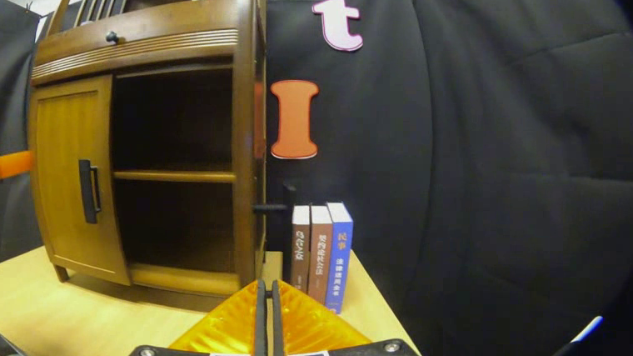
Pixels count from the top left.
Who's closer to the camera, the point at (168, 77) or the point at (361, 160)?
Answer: I'd say the point at (168, 77).
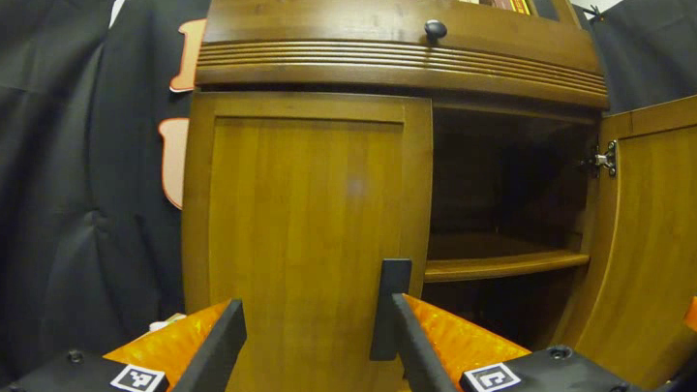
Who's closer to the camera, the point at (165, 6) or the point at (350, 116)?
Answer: I'd say the point at (350, 116).
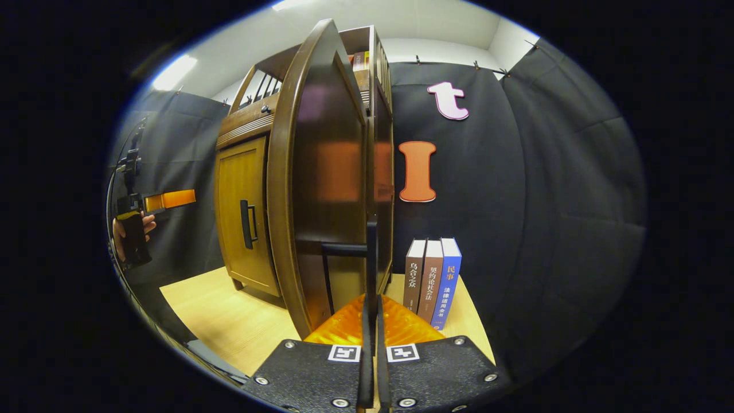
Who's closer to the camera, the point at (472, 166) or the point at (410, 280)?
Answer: I'd say the point at (410, 280).
